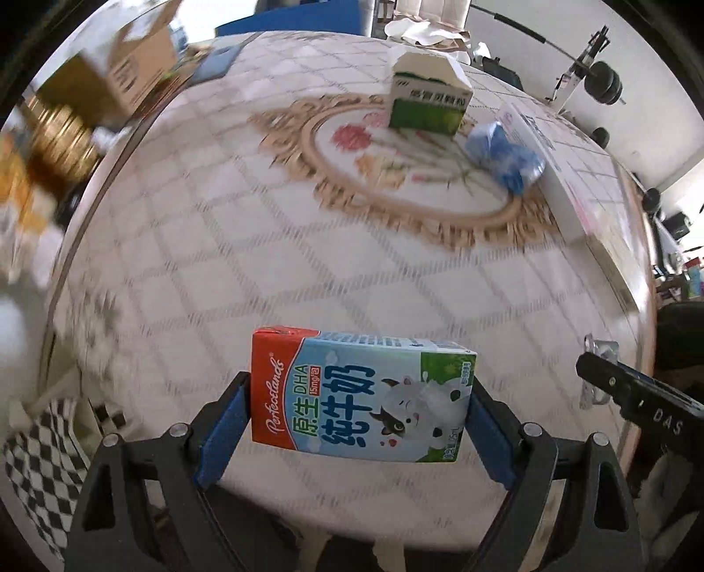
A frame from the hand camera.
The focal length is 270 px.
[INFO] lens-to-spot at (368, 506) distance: 8.0in
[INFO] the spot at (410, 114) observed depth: 10.8in
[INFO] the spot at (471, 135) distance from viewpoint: 11.2in
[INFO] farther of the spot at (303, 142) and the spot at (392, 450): the spot at (303, 142)
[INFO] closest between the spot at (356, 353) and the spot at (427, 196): the spot at (356, 353)
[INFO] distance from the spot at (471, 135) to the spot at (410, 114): 3.3in
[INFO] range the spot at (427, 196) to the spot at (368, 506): 12.8in
